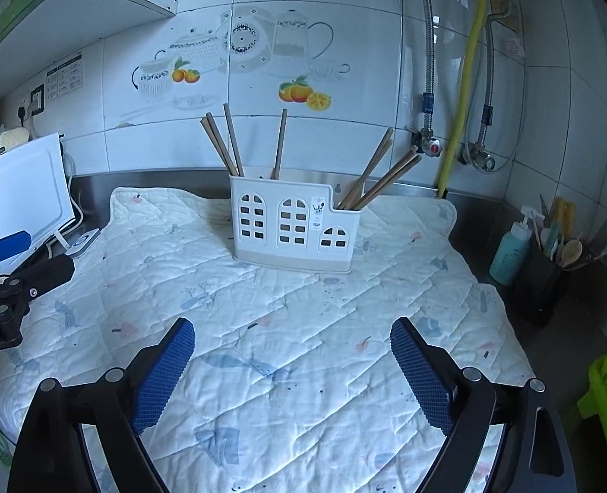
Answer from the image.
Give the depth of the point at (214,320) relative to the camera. 12.1 inches
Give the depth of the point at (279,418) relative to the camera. 8.1 inches
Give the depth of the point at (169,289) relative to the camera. 13.6 inches
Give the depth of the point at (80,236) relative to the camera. 18.6 inches
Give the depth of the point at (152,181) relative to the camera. 20.0 inches
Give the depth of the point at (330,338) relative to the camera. 11.8 inches
